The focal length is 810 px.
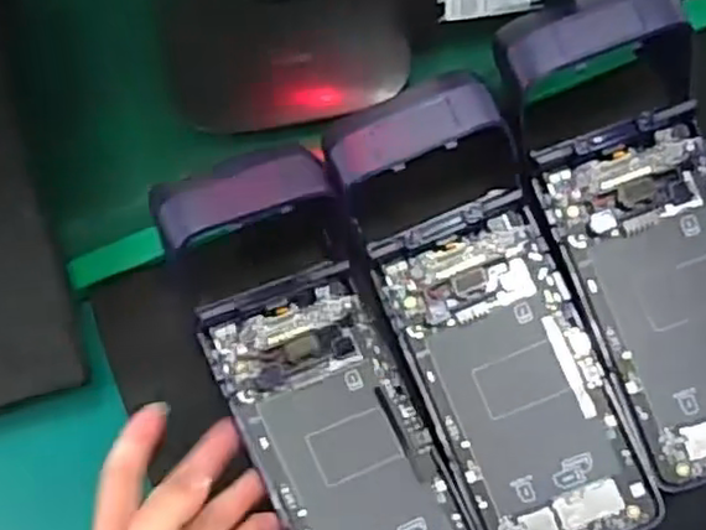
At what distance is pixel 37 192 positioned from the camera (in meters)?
0.40

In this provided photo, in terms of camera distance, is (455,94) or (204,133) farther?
(204,133)

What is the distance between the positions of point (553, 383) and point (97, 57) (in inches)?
11.03

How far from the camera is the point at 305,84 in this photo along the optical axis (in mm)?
435

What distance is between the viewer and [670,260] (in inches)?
15.05

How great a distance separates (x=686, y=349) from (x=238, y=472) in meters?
0.21

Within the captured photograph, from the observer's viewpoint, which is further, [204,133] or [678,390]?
[204,133]

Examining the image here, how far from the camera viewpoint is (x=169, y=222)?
1.165ft

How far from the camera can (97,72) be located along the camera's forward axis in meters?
0.43

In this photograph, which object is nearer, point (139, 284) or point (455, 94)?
point (455, 94)

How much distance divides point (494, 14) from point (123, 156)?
19.3 centimetres

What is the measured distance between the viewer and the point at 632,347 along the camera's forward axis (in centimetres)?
37.1

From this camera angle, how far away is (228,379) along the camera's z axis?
1.188ft

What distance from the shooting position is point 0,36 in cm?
42.3

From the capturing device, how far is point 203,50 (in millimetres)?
441

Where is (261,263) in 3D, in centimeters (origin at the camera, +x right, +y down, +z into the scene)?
(-4.7, 0.1, 42.4)

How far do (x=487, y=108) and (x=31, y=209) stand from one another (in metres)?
0.22

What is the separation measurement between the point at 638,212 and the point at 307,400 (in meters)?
0.17

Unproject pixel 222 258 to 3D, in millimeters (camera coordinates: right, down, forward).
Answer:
(-67, -2, 419)

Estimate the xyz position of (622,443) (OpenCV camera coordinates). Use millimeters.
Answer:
(121, 81, 360)

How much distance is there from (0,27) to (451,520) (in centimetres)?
32.9
